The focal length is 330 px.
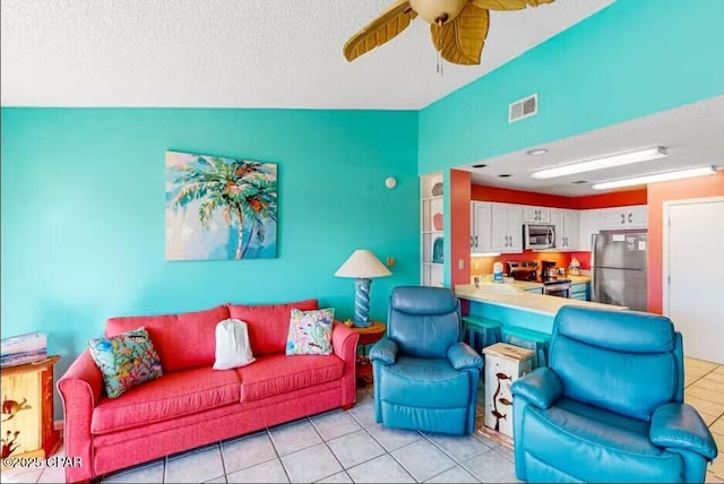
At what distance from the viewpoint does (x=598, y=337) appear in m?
2.02

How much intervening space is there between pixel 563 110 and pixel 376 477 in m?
2.58

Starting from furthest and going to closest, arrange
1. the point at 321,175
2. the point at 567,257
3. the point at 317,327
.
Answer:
the point at 567,257
the point at 321,175
the point at 317,327

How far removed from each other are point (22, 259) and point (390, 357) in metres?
2.64

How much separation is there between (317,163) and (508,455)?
276 centimetres

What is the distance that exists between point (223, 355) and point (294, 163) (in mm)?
1791

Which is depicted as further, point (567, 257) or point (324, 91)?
point (567, 257)

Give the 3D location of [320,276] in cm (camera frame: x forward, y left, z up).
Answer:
(324, 41, -34)

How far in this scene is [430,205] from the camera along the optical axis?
12.2 ft

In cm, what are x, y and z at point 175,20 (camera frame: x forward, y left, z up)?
(180, 102, 121)

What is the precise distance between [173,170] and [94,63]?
0.85m

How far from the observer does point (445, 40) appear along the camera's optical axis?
1.31 m

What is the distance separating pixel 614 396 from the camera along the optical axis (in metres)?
1.85

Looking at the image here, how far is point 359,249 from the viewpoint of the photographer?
133 inches

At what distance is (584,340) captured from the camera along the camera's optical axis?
2080mm

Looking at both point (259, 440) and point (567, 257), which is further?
point (567, 257)

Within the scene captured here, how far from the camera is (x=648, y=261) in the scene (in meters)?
4.00

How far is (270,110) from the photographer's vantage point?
3.05 meters

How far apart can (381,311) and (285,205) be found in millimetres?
1492

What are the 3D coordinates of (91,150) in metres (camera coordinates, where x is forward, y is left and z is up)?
(2.51, 2.07, 0.70)

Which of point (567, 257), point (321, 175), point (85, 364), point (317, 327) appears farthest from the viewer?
point (567, 257)

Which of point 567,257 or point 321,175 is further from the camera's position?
point 567,257

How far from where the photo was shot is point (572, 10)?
77.1 inches
